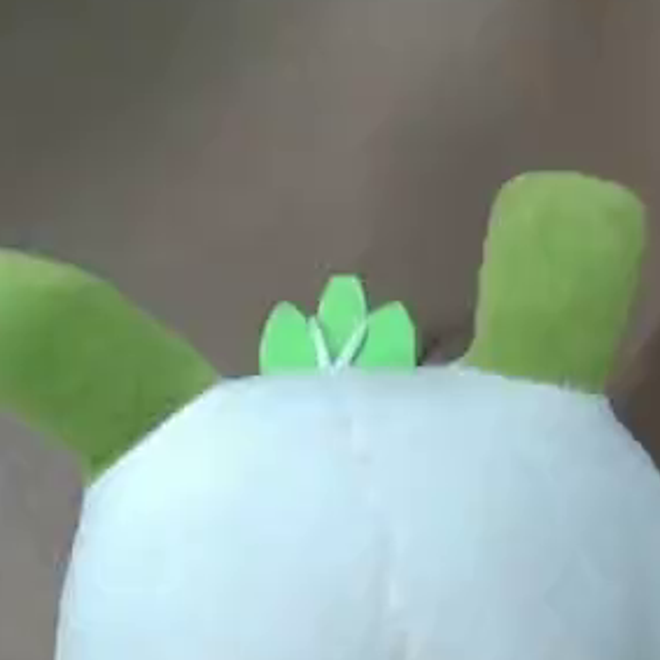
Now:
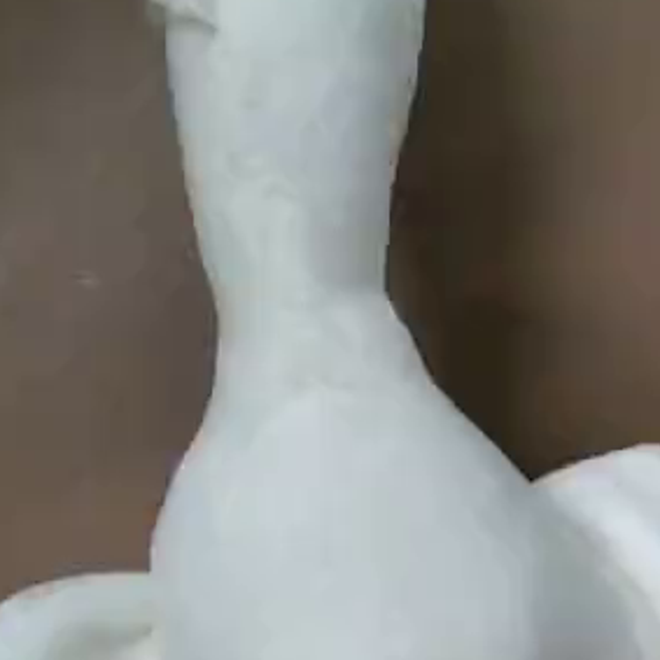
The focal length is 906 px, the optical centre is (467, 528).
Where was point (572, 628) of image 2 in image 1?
out of view
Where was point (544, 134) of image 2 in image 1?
out of view
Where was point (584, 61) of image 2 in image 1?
out of view
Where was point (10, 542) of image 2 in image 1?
out of view
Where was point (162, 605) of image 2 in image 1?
out of view
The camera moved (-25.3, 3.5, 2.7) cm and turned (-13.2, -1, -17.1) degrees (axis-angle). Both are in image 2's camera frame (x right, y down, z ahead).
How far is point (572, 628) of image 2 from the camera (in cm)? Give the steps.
Match in image 1: out of view, so can't triangulate
Estimated depth: about 14.0 cm
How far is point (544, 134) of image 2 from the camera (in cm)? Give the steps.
Match in image 1: out of view, so can't triangulate
Estimated depth: about 21.3 cm
